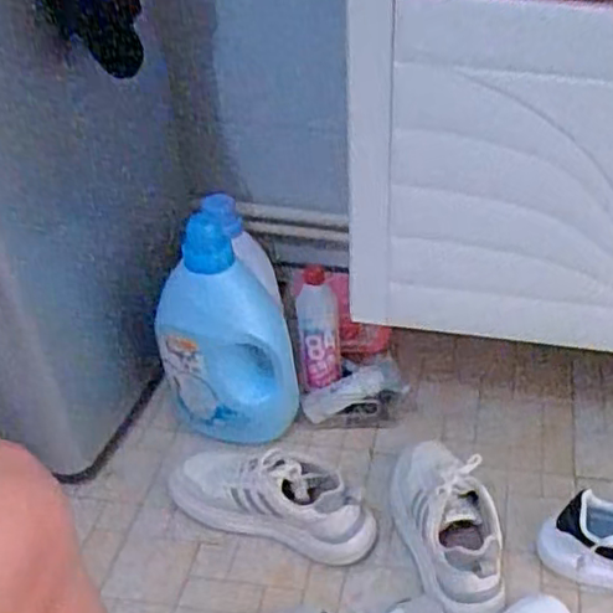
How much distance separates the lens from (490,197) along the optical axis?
0.953 m

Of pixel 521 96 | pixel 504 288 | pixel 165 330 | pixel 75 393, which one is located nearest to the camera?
pixel 521 96

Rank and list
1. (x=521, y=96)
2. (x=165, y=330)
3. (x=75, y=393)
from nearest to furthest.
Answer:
(x=521, y=96), (x=165, y=330), (x=75, y=393)

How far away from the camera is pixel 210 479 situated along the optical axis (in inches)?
40.45

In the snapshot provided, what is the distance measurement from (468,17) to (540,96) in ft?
0.386

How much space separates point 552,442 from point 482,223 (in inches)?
14.98

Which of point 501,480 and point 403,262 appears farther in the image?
point 501,480

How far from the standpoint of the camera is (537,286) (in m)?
0.976

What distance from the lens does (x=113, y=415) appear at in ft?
3.994

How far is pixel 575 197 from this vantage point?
35.88 inches

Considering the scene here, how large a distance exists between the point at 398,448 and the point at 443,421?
8.2cm

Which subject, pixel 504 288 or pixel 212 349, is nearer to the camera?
pixel 504 288

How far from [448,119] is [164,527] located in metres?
0.647

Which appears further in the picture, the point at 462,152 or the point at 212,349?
the point at 212,349

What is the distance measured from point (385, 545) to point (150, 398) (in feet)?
1.366

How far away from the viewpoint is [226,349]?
3.592 ft

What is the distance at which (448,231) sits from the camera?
982 mm

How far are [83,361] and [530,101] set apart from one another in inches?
27.90

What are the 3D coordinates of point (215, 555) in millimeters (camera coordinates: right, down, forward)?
(-122, 332, 1029)

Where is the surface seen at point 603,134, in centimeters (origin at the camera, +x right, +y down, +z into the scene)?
(32.5, -18.6, 86.0)

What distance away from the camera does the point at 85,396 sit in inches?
47.58

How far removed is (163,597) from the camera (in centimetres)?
97.6

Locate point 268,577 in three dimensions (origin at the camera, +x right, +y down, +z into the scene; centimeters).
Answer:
(-5.1, 35.2, 99.2)
